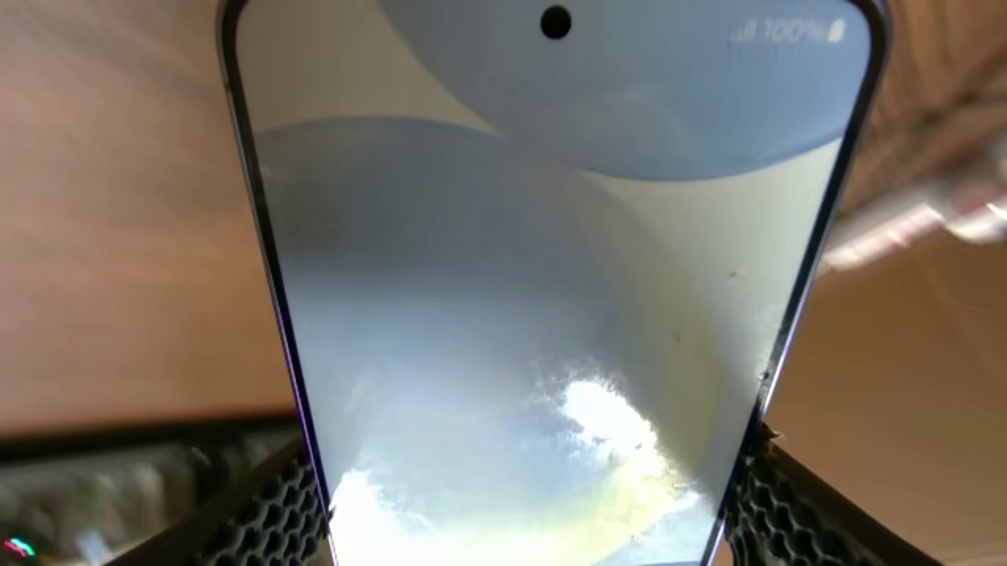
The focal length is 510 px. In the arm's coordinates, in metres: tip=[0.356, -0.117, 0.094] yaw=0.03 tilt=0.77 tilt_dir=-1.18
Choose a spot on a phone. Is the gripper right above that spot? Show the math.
Phone: pixel (546, 172)
Spot straight below the gripper: (499, 464)
Gap right in the picture ~ 0.016 m
Gap up in the picture ~ 0.048 m
Picture right, in the arm's axes = (cos(yaw), sin(yaw)) = (cos(0.03), sin(0.03)) = (1.000, 0.030)
Picture up, in the arm's axes = (-sin(yaw), cos(yaw)) = (-0.030, 1.000)
Move = gap right * picture right + gap up * picture up = 0.016 * (1.000, 0.030) + 0.048 * (-0.030, 1.000) = (0.015, 0.048) m
New position = tip + move = (0.356, -0.117) + (0.015, 0.048) = (0.371, -0.069) m
Length of the move = sqrt(0.015**2 + 0.048**2) = 0.050 m
Lined up (within 0.02 m)? 0.050 >= 0.02, so no
